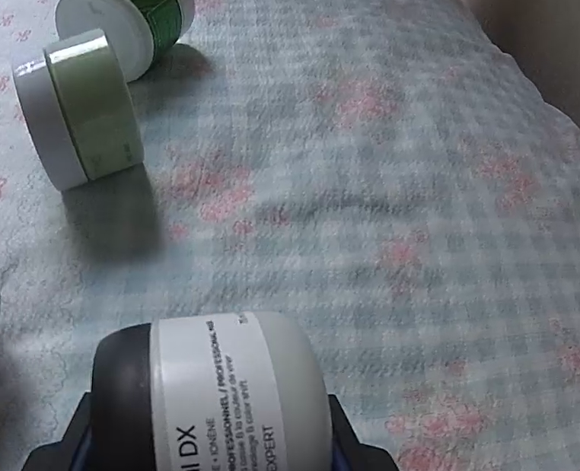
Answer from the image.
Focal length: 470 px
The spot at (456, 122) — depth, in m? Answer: 0.271 meters
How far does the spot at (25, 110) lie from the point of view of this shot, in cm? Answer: 15.8 centimeters
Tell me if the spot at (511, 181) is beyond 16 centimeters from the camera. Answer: yes
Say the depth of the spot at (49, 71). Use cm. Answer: 16.1 centimeters
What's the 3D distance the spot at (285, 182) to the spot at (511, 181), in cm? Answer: 13.5 centimeters
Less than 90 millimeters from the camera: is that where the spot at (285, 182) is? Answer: no
